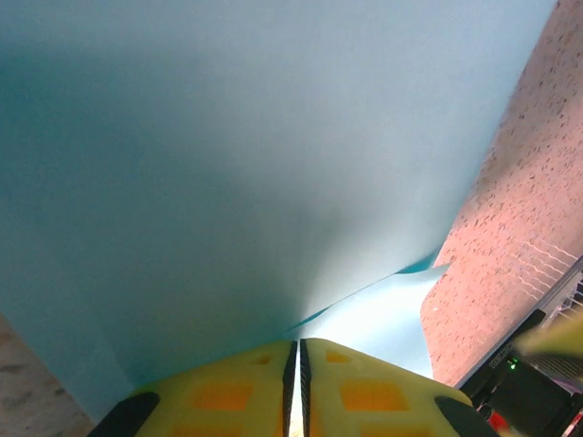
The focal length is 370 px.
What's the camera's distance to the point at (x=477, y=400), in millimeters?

Around 389 millimeters.

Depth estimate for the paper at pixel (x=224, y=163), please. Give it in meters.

Approximately 0.053 meters.

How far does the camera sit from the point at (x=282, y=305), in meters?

It's 0.081 meters away.

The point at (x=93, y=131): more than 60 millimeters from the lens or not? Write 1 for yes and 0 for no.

0

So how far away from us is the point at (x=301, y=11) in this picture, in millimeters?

The depth is 49 millimeters.

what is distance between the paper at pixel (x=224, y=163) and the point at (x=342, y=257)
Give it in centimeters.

Approximately 4.3 centimeters.

